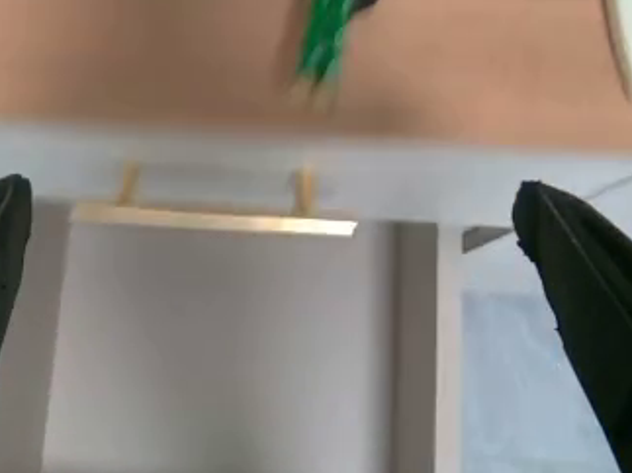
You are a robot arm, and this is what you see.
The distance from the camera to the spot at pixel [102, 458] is 56 centimeters.
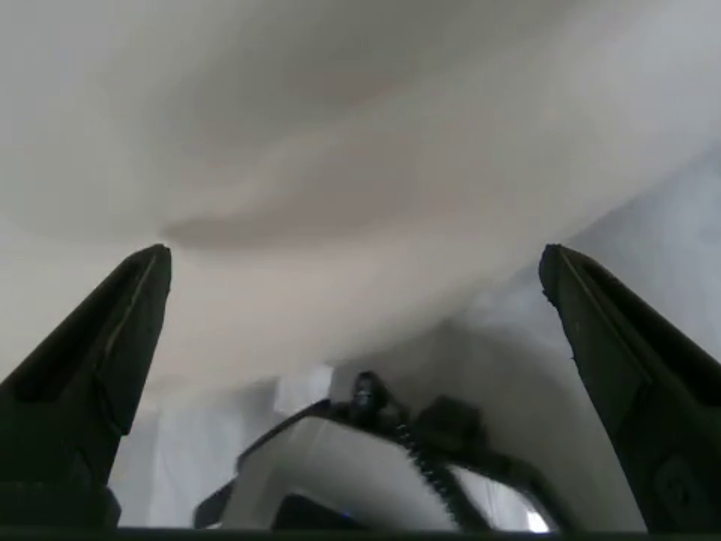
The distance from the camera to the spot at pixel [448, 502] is 45 centimeters.
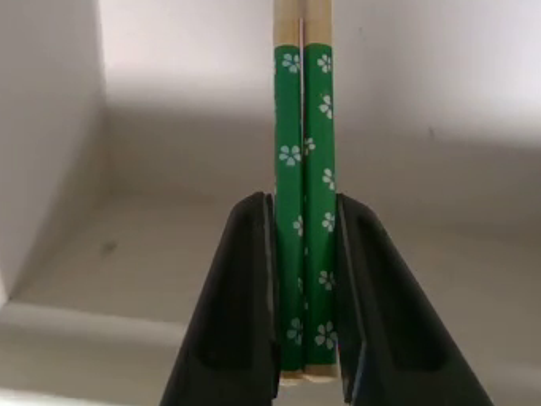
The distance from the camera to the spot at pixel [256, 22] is 29 centimeters.
